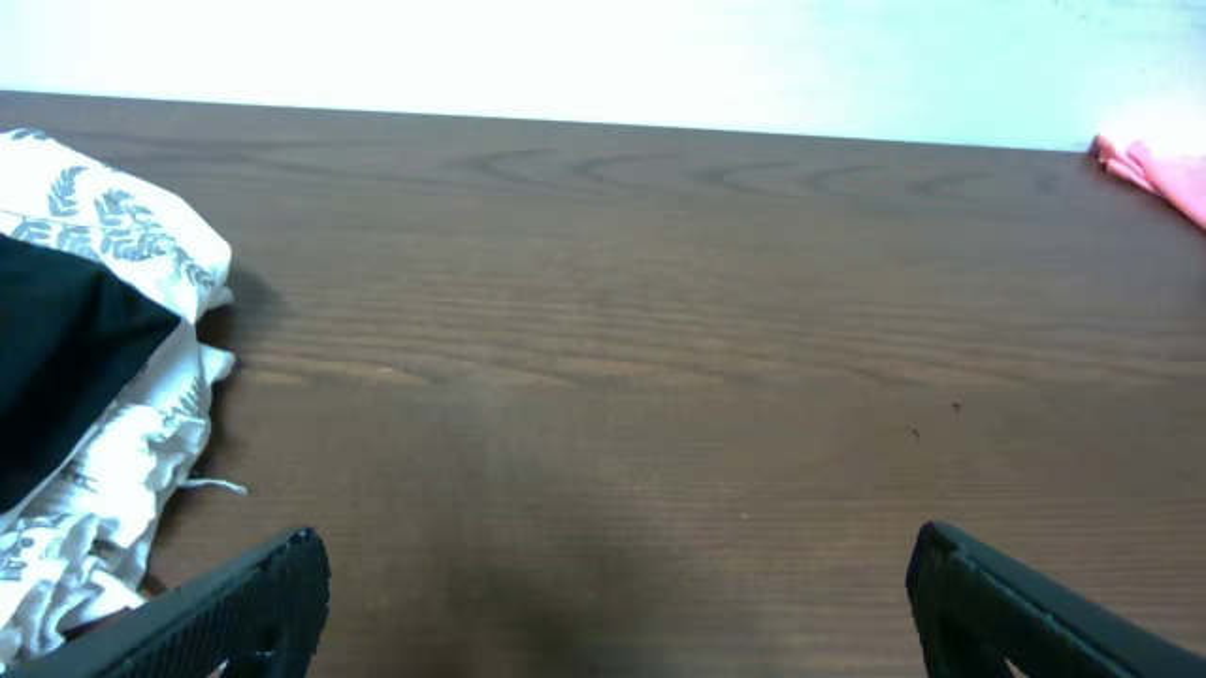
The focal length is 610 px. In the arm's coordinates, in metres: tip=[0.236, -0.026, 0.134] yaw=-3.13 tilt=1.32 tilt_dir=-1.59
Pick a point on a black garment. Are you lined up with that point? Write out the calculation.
Black garment: at (85, 330)
Going straight down, the gripper lands: below the image
Error right in the image ≈ -0.177 m
Error up in the image ≈ 0.113 m
Image right, in the arm's axes = (cos(yaw), sin(yaw)) = (cos(-3.13), sin(-3.13)) = (-1.000, -0.012)
Image up, in the arm's axes = (-sin(yaw), cos(yaw)) = (0.012, -1.000)
Move = error right × image right + error up × image up = -0.177 × (-1.000, -0.012) + 0.113 × (0.012, -1.000) = (0.178, -0.111) m
New position = tip + move = (0.236, -0.026) + (0.178, -0.111) = (0.414, -0.137) m
Length of the move = √(0.178² + (-0.111)²) = 0.210 m
Lined up (within 0.02 m)? 0.210 ≥ 0.02, so no
